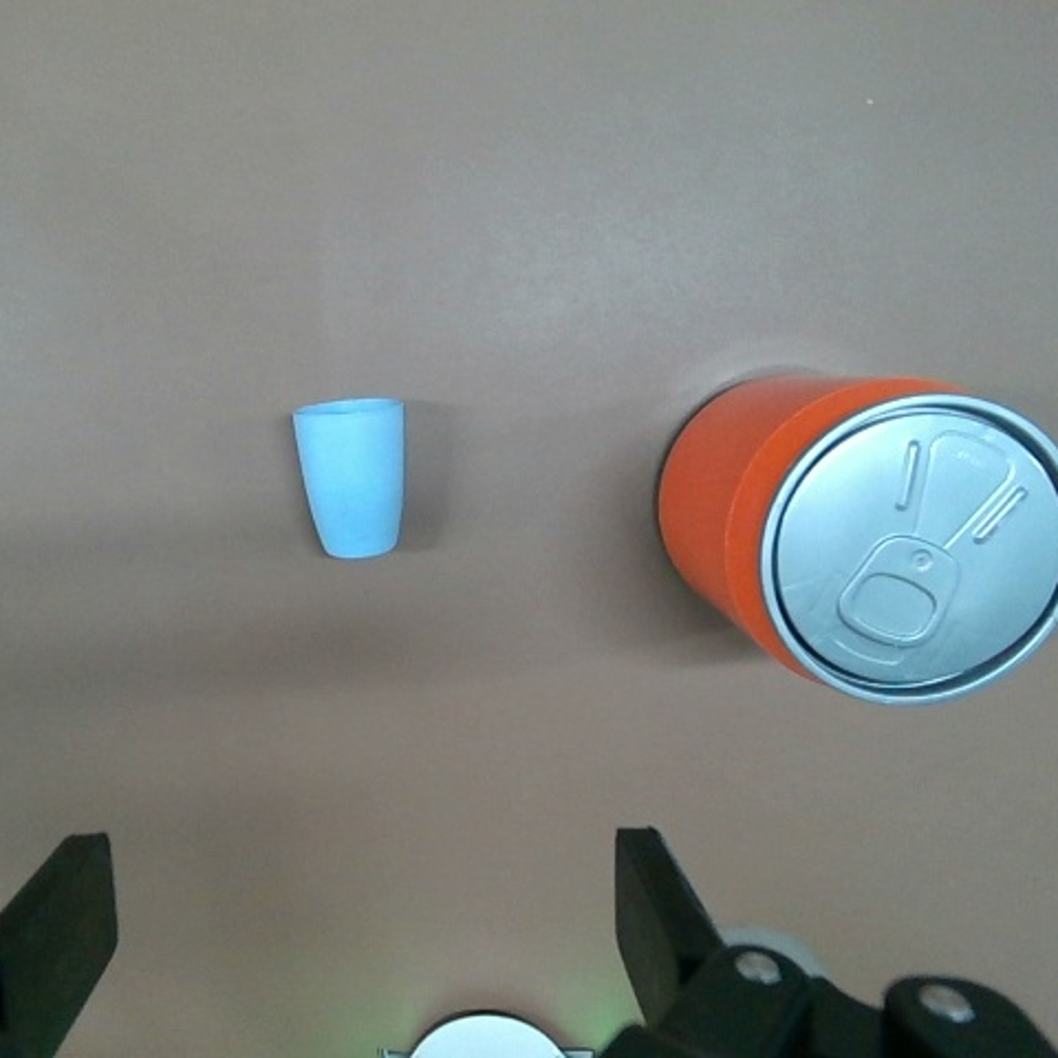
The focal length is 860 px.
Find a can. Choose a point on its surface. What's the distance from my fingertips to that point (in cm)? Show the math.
Where the fingertips would meet: pixel (366, 843), depth ~ 16.4 cm
Can: pixel (884, 527), depth ~ 43.4 cm
Ahead = object depth - fingertip depth = 43.4 - 16.4 = 27.0 cm
Right of the fingertips ~ 24.8 cm
Down from the fingertips ~ -6.2 cm
Distance = sqrt(ahead**2 + right**2 + down**2) = sqrt(27.0**2 + 24.8**2 + (-6.2)**2) = 37.2 cm
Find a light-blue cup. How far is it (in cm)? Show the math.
Pixel: (351, 441)
Opposite edges: (304, 482), (401, 476)
Apparent span = sqrt((401 - 304)**2 + (482 - 476)**2) = 97 px
Actual span ~ 6.7 cm
Distance = focal length * actual span / apparent span = 860 * 6.7 / 97 = 59.4 cm
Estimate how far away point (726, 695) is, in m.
0.662
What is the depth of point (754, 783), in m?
0.675
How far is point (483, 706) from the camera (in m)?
0.676
